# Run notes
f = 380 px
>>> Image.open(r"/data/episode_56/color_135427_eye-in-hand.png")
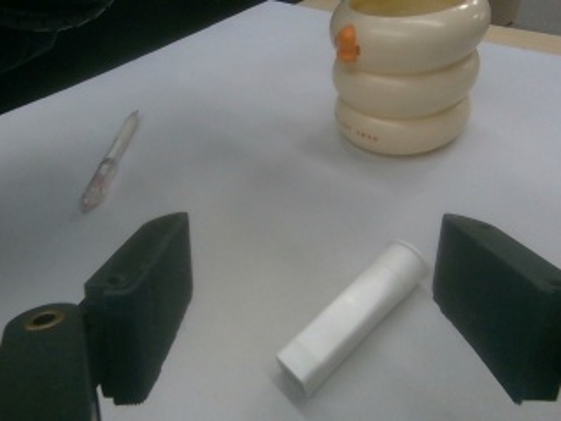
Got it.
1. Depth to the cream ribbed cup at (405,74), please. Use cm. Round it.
24 cm.
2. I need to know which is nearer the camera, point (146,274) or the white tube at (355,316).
Point (146,274).
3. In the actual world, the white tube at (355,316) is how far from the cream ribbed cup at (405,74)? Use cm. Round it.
15 cm.
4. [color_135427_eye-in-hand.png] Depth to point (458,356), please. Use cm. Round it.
18 cm.
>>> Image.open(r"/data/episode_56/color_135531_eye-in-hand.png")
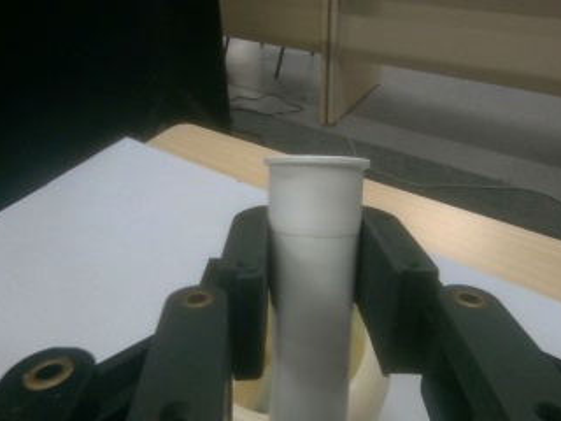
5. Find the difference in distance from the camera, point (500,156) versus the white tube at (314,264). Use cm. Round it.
153 cm.
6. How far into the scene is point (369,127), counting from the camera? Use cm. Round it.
184 cm.
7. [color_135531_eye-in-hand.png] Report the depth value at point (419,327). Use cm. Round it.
7 cm.
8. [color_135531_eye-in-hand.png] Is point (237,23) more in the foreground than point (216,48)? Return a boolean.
False
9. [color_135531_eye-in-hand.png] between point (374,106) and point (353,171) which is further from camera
Point (374,106).
